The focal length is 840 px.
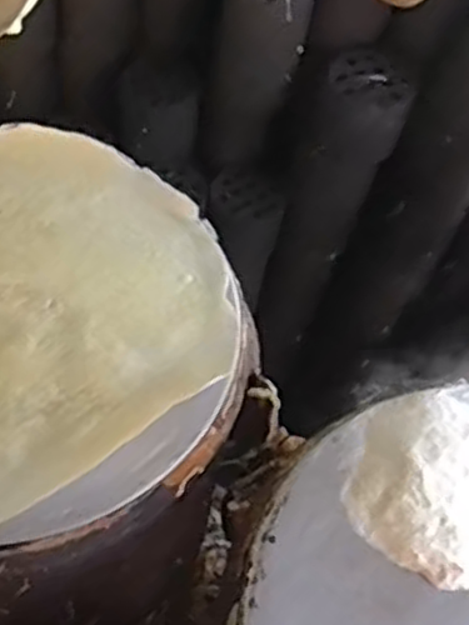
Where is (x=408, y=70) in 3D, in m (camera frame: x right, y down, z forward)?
(0.193, -0.272, 1.032)

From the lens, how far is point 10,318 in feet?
2.034

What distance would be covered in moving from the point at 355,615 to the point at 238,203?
68.8 cm

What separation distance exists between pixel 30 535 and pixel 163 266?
0.797ft

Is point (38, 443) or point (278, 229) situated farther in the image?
point (278, 229)

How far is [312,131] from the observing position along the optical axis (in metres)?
1.061

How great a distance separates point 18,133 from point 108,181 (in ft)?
0.304

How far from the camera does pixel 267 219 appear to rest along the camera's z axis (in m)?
1.102

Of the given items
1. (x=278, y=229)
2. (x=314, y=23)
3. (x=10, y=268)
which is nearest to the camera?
(x=10, y=268)

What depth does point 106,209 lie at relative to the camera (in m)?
0.703

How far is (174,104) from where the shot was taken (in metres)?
1.121

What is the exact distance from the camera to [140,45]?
1.095 metres

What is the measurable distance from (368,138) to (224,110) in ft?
0.596

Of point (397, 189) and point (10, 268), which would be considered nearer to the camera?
point (10, 268)

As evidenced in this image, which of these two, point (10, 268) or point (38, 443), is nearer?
point (38, 443)

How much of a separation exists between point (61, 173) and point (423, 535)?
1.363ft

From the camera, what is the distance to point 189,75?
3.630ft

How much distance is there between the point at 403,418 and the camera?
1.933 feet

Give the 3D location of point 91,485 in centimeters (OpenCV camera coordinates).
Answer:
(-9.7, 11.8, 55.7)

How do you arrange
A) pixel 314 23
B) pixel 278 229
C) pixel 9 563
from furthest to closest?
pixel 278 229 → pixel 314 23 → pixel 9 563

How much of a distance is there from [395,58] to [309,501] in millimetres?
644

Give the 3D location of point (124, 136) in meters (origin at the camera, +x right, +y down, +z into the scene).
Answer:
(-0.148, -0.231, 1.135)

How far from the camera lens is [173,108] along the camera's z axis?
1122 millimetres
